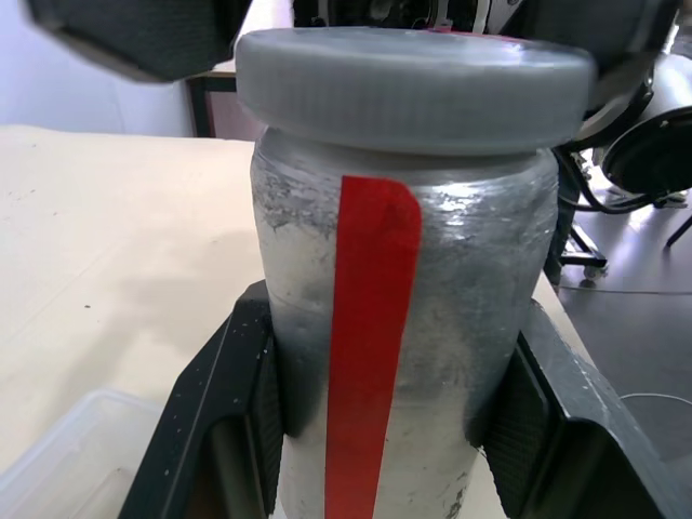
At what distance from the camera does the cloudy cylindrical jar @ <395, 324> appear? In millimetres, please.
About 58 mm.

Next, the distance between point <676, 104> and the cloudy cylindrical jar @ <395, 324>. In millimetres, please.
About 287 mm.

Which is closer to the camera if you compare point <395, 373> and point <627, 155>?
Point <395, 373>.

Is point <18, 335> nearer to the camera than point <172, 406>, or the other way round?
Point <172, 406>.

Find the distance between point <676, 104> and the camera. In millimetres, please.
About 249 mm.

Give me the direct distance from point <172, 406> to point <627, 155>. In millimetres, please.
About 303 mm.

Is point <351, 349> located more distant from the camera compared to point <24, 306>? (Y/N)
N.

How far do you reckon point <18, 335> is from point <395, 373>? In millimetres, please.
About 329 mm.

